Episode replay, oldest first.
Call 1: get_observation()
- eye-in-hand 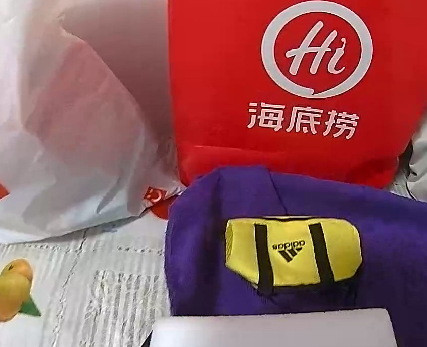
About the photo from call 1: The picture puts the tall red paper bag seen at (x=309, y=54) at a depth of 22.0 centimeters.
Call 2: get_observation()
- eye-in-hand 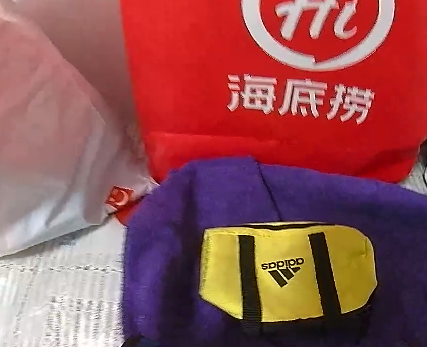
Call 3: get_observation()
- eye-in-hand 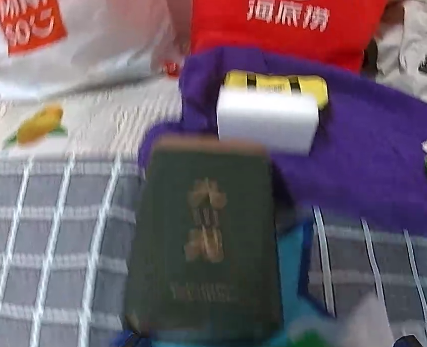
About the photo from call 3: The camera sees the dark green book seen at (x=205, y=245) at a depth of 15.1 centimeters.
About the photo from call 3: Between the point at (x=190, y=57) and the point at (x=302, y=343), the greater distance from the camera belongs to the point at (x=190, y=57).
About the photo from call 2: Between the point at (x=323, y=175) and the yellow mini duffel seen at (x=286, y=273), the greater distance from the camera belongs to the point at (x=323, y=175).
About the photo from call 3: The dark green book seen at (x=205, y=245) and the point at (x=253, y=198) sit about 4.1 centimeters from each other.
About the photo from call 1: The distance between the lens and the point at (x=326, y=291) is 21.8 centimeters.
